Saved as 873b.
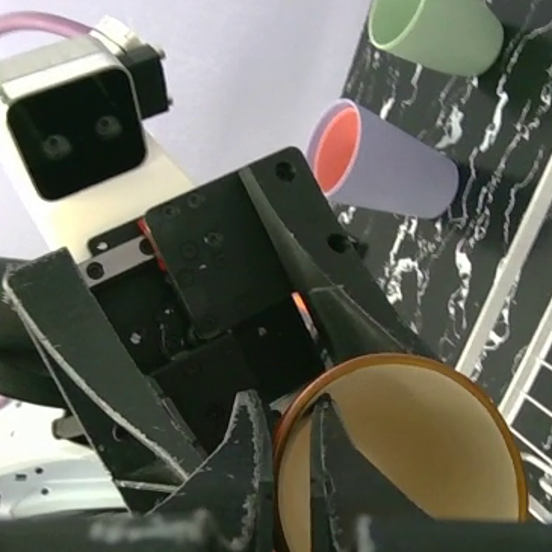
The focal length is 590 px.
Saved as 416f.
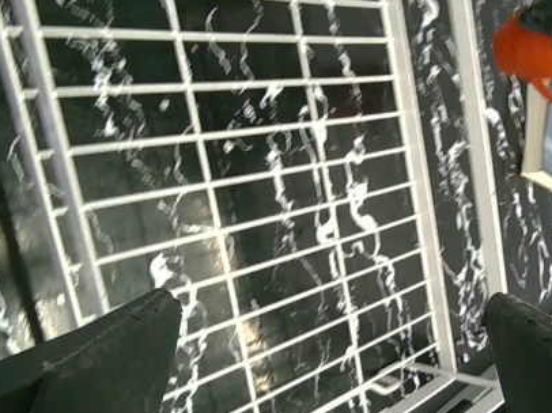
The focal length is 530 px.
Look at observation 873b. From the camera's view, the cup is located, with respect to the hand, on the right.
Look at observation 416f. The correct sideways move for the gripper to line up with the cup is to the right.
